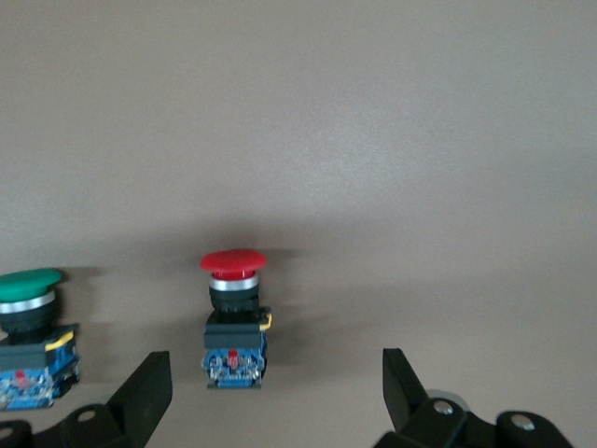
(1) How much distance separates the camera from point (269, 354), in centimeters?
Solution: about 24.1 centimeters
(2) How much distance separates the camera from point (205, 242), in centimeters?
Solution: about 23.4 centimeters
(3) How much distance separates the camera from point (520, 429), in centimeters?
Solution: about 9.2 centimeters
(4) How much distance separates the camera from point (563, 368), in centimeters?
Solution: about 24.4 centimeters
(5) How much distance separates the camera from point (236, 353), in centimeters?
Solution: about 21.4 centimeters
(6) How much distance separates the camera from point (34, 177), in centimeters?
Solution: about 22.9 centimeters
